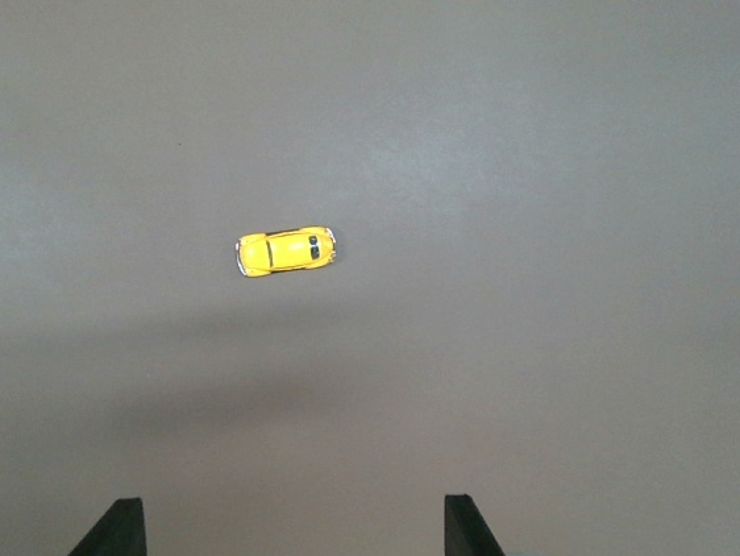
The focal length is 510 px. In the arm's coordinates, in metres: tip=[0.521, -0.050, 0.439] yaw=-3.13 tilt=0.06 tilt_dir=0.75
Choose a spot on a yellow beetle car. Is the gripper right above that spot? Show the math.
Yellow beetle car: pixel (302, 249)
Going straight down, the gripper lands at: (332, 310)
Offset right in the image ~ -0.032 m
Offset up in the image ~ 0.073 m
Image right, in the arm's axes = (cos(yaw), sin(yaw)) = (cos(-3.13), sin(-3.13)) = (-1.000, -0.012)
Image up, in the arm's axes = (-sin(yaw), cos(yaw)) = (0.012, -1.000)
Move = offset right * image right + offset up * image up = -0.032 * (-1.000, -0.012) + 0.073 * (0.012, -1.000) = (0.033, -0.073) m
Target = tip + move = (0.521, -0.050) + (0.033, -0.073) = (0.554, -0.123) m
Distance to move = sqrt(0.033**2 + (-0.073)**2) = 0.080 m
Lined up (within 0.02 m)? 0.080 >= 0.02, so no
